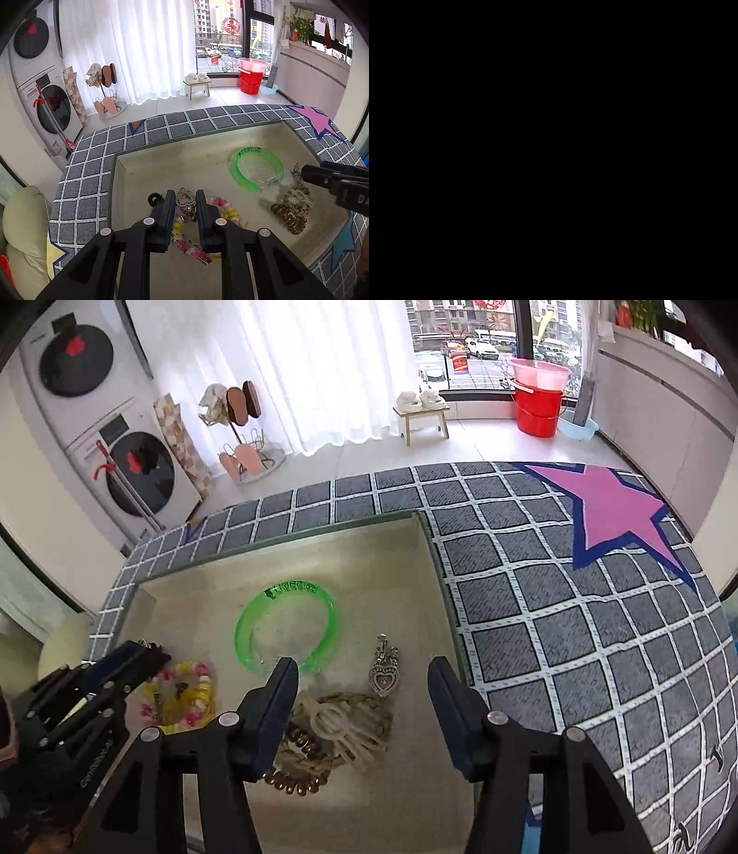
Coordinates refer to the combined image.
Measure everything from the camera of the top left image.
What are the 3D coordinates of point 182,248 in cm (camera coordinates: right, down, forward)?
(-0.4, 8.5, 11.4)

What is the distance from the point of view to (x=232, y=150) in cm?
20.9

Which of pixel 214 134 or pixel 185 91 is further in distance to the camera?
pixel 185 91

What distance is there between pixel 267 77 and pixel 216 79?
78.1 centimetres

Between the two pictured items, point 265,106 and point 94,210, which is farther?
point 265,106

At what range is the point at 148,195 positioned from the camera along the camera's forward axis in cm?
17.1

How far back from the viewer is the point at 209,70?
5.272ft

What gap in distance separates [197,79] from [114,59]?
96.8cm

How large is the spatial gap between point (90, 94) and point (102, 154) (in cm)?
168.3

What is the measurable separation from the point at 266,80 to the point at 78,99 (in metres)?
2.46

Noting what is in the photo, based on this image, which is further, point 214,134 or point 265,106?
point 265,106

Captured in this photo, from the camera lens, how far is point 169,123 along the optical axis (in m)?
0.27

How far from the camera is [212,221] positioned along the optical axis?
0.08 meters

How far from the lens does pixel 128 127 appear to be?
0.911ft

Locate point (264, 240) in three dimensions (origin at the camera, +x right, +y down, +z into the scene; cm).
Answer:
(3.9, 4.1, 5.5)

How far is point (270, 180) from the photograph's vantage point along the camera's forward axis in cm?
16.8

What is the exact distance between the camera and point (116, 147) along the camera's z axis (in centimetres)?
24.2
